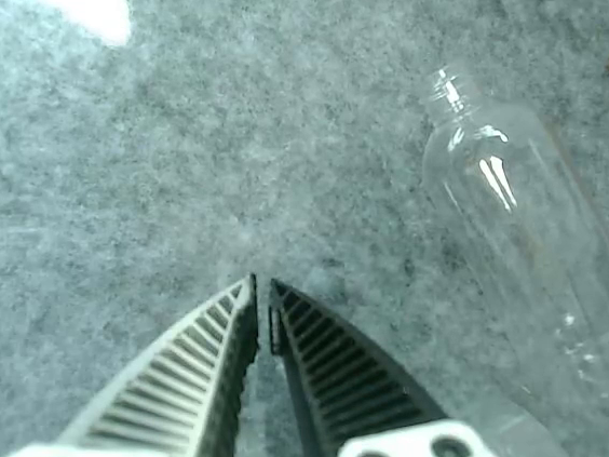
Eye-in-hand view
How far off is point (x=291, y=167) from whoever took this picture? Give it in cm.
About 15 centimetres.

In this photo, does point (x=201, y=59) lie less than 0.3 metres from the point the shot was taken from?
Yes.

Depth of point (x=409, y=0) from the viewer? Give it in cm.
About 17 centimetres.

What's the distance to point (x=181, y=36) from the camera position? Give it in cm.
About 15 centimetres.

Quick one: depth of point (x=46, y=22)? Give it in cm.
About 14 centimetres.

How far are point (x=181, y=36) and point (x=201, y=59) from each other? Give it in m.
About 0.01 metres.

